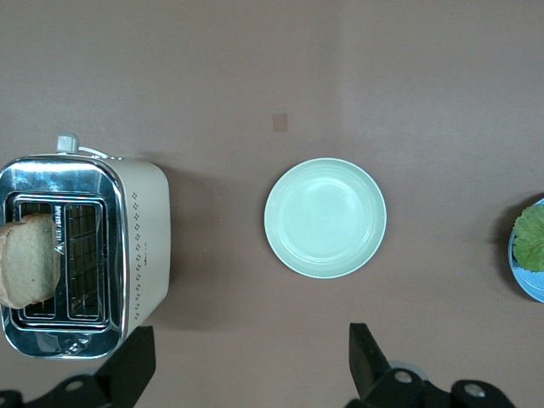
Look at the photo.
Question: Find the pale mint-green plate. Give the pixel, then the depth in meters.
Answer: 325,218, 0.552 m

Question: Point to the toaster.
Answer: 140,246

